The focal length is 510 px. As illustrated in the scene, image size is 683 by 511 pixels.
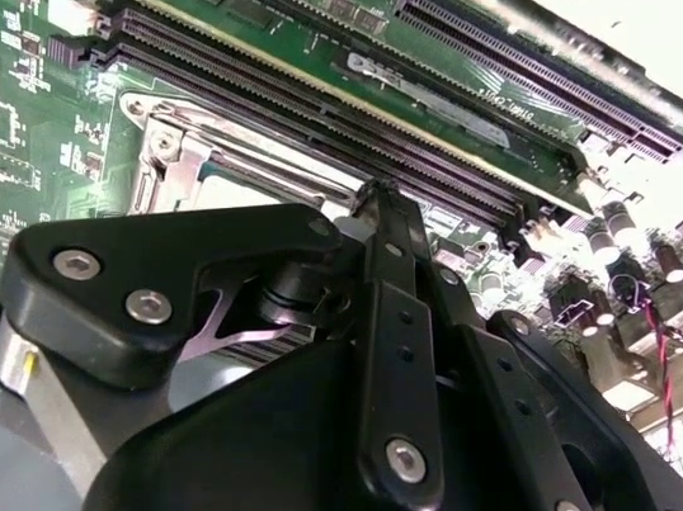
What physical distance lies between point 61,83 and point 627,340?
8.60 inches

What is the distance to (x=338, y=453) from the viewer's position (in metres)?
0.070

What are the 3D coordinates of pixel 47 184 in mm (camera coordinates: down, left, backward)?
(-26, 109, -186)

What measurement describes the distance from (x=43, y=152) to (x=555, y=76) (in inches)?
6.61

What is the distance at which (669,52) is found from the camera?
6.5 centimetres

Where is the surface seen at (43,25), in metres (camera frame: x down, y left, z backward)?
(-0.067, 0.087, -0.145)

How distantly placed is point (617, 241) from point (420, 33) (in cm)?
9.4

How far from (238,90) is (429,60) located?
0.057 meters

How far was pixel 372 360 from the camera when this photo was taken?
79 mm

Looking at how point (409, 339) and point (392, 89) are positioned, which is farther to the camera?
point (392, 89)

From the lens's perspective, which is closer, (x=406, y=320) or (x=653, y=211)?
(x=406, y=320)

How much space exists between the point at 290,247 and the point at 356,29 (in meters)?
0.069

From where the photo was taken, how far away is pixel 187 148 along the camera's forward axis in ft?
0.528

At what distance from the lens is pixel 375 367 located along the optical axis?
0.078 m

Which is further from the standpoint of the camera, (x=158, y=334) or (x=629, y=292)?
(x=629, y=292)

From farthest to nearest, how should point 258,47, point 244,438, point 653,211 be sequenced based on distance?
point 653,211 > point 258,47 > point 244,438

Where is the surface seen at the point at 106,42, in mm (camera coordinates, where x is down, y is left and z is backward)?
(-59, 65, -137)

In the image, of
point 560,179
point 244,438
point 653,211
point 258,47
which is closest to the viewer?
point 244,438

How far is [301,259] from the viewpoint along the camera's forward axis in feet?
0.355

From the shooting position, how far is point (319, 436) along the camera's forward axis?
7.2 cm

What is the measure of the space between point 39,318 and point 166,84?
103mm

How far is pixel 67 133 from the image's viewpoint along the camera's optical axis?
6.70 inches

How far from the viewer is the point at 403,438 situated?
6.8cm
